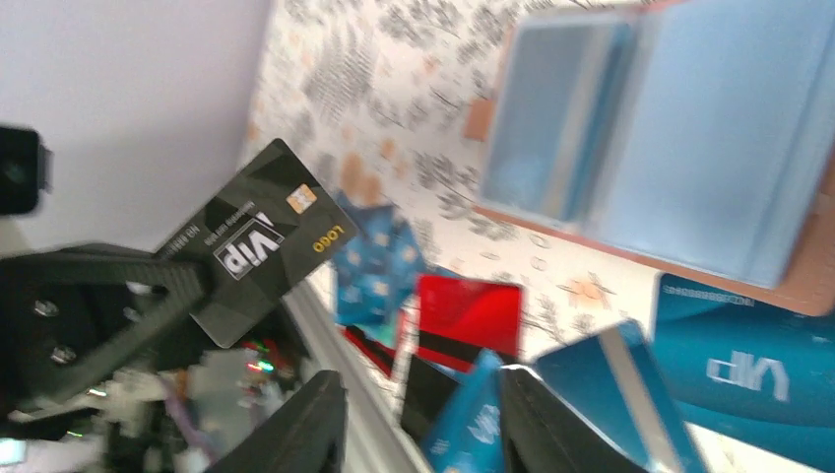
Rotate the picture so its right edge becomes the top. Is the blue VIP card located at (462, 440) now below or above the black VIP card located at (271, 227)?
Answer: above
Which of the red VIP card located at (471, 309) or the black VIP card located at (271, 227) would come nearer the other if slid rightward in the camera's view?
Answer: the black VIP card
